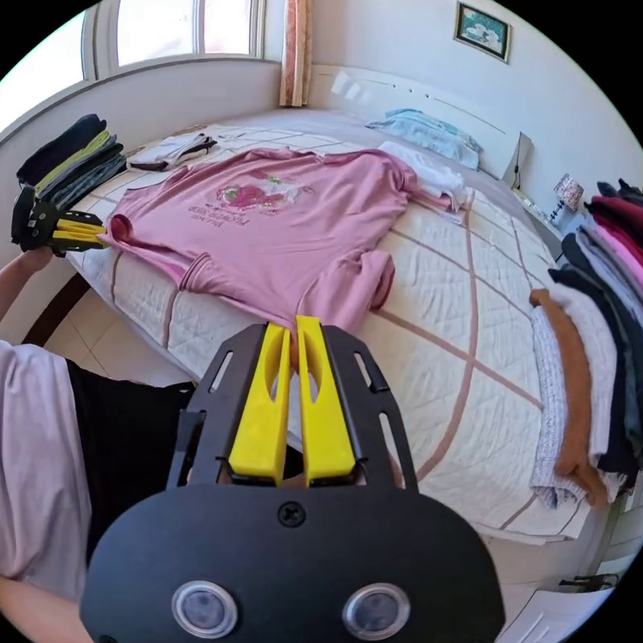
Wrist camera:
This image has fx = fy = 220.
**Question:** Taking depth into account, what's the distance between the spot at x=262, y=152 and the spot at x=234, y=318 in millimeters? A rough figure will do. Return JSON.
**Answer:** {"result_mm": 707}

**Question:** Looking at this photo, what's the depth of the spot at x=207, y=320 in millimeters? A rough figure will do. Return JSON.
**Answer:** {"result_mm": 319}

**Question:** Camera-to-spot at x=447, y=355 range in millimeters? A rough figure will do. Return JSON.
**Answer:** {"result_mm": 320}

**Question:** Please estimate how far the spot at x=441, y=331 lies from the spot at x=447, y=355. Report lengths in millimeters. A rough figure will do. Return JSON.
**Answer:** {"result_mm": 43}

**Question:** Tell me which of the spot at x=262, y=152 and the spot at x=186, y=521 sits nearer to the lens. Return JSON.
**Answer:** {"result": "spot at x=186, y=521"}

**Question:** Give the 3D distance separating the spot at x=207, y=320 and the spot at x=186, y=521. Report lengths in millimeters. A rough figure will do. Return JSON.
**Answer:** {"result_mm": 324}

